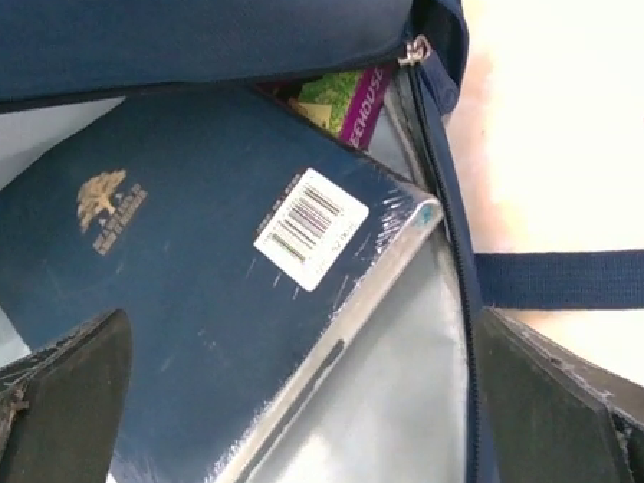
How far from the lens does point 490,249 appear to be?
0.27 meters

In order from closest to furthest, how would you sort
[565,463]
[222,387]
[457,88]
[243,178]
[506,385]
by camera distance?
[565,463] → [506,385] → [222,387] → [243,178] → [457,88]

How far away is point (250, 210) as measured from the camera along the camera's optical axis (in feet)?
0.77

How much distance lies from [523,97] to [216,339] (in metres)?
0.18

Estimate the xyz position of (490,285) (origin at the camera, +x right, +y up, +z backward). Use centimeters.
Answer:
(7.1, -1.8, -26.2)

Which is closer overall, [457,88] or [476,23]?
[457,88]

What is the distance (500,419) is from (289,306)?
101 millimetres

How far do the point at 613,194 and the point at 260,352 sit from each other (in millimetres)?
162

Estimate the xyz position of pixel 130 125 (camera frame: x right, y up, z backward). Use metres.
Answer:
(-0.085, 0.051, -0.273)

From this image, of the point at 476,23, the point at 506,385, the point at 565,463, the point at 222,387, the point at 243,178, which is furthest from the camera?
the point at 476,23

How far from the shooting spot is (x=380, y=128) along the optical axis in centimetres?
27.4

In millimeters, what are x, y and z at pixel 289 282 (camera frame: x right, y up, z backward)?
(-11, -14, -220)

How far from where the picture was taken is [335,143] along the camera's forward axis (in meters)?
0.23

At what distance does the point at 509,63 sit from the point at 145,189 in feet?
0.61

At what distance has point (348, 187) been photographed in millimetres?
223

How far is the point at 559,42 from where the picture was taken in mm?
301

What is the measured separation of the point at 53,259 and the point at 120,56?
0.543ft

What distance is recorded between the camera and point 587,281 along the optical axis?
9.82 inches

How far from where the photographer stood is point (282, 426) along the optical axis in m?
0.22

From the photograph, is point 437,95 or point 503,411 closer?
point 503,411

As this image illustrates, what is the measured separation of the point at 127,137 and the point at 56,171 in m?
0.04

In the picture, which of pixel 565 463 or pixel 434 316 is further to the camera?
pixel 434 316

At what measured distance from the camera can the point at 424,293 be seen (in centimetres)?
24.9
